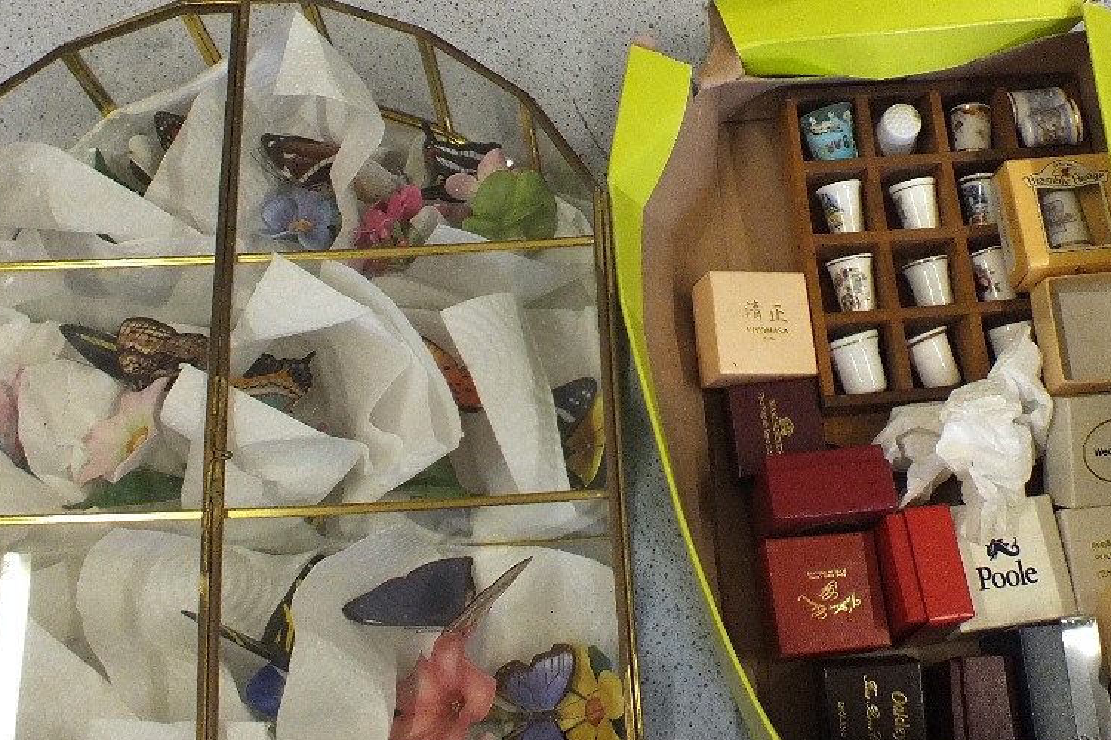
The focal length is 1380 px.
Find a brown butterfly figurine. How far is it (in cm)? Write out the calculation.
Position in the image: (138, 350)
Endpoints: (62, 336), (206, 355)
Size in the image = √((206 - 62)² + (355 - 336)²) = 145 px
True size ≈ 5.7 cm
Depth = focal length × true size / size in the image = 1380 × 5.7 / 145 = 54.2 cm
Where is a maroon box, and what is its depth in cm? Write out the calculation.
Position in the image: (822, 492)
Endpoints: (753, 503), (895, 480)
Size in the image = √((895 - 753)² + (503 - 480)²) = 144 px
True size ≈ 5.8 cm
Depth = focal length × true size / size in the image = 1380 × 5.8 / 144 = 55.6 cm
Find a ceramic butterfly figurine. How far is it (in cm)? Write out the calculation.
Position in the image: (431, 597)
Endpoints: (342, 613), (529, 564)
Size in the image = √((529 - 342)² + (613 - 564)²) = 193 px
True size ≈ 7.2 cm
Depth = focal length × true size / size in the image = 1380 × 7.2 / 193 = 51.5 cm
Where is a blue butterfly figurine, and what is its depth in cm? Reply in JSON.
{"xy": [538, 717], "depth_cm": 50.0}
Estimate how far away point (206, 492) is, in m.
0.514
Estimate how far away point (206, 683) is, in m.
0.493
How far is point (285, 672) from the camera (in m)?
0.502
